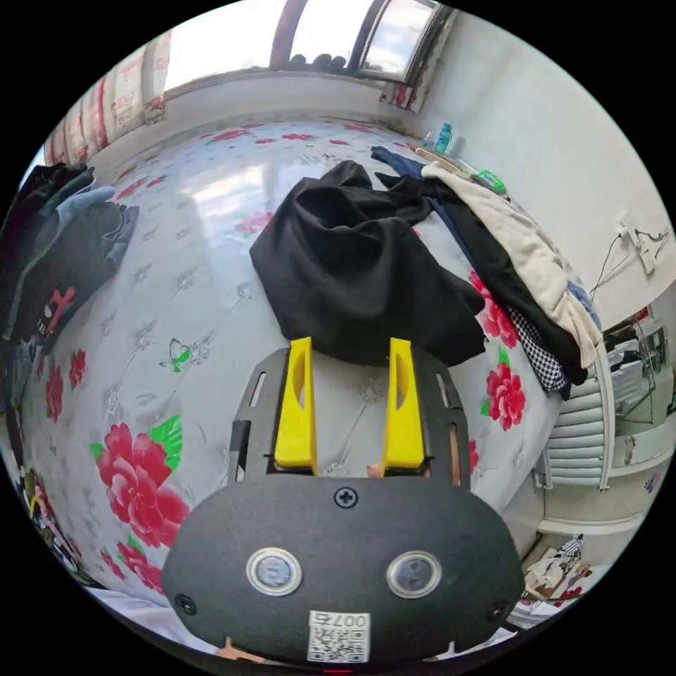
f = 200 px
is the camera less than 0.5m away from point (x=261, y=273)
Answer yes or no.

yes

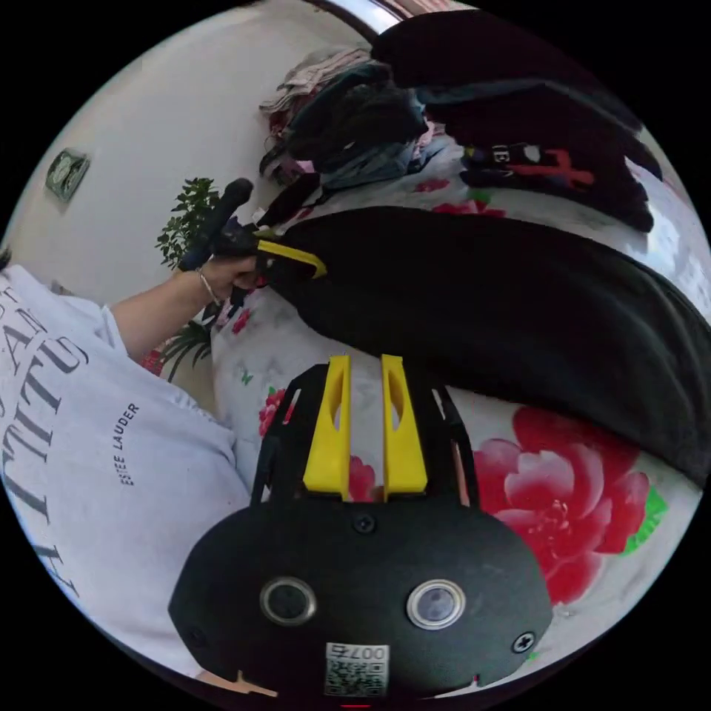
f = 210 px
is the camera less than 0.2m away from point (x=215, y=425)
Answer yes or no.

no

